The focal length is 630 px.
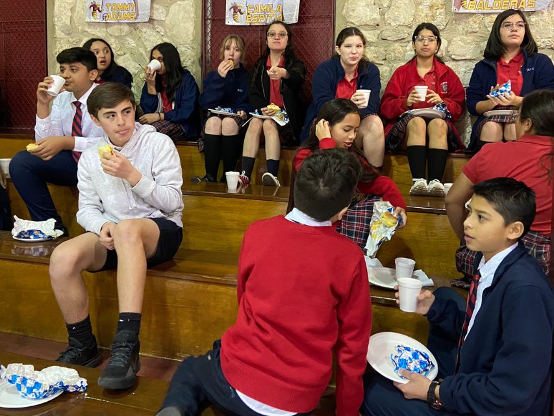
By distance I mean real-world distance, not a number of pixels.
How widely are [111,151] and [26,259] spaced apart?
0.72 m

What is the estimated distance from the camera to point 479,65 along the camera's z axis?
13.0 ft

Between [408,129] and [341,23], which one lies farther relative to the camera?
[341,23]

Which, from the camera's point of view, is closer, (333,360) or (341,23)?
(333,360)

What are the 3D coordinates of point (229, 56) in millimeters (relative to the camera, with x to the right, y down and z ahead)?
(-330, -1055, 4409)

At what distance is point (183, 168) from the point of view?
4.34 m

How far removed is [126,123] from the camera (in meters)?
2.58

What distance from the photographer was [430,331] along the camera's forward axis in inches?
80.4

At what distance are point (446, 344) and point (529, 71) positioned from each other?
94.3 inches

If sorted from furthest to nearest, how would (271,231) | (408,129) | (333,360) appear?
(408,129) > (333,360) > (271,231)

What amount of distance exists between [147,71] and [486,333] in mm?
3536

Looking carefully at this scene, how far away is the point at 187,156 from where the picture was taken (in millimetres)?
4346

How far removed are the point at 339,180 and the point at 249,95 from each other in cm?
277

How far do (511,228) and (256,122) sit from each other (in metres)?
2.52

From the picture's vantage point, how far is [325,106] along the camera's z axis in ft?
9.30

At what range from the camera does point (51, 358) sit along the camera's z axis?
2515 mm

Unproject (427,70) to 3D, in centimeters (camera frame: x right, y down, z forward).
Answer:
(98, -90, 404)

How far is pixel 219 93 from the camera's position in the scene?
4.33m

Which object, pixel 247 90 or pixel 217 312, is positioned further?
pixel 247 90

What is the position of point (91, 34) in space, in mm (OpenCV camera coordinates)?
(-1533, -1438, 5287)

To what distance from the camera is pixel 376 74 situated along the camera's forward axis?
3936mm

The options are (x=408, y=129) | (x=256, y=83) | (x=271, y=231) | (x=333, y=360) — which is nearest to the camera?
(x=271, y=231)

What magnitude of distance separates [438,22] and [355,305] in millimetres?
3147
